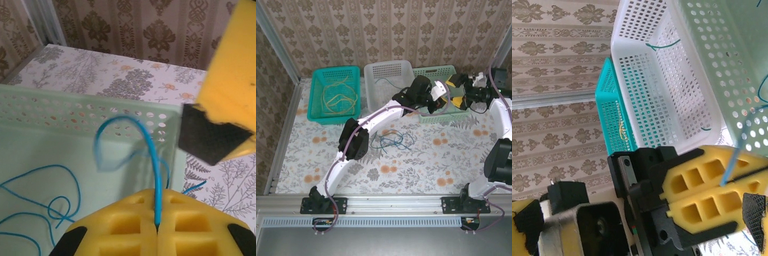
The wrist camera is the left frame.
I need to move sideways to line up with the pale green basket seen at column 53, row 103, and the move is 13 cm left.
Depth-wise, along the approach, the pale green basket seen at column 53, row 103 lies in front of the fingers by 19 cm.
